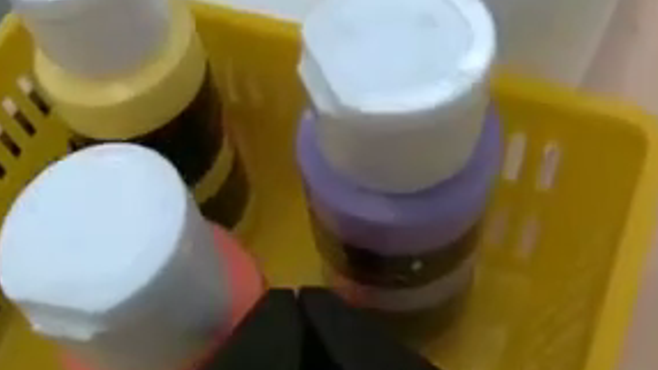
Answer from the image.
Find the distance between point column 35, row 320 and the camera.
8.7 cm
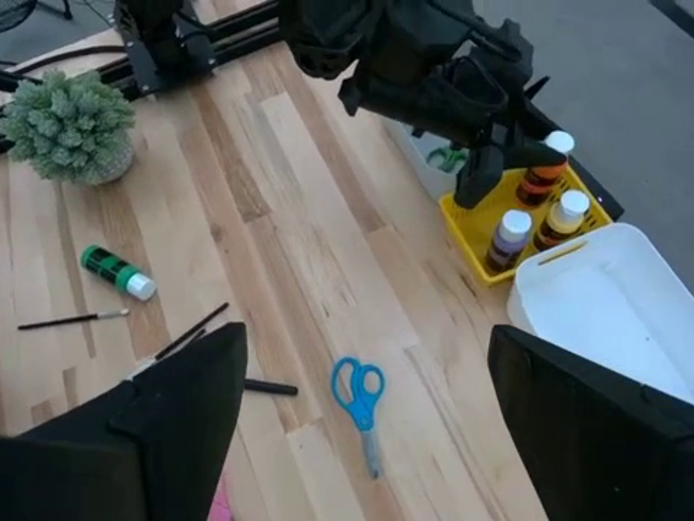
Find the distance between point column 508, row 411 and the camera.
9.9 cm
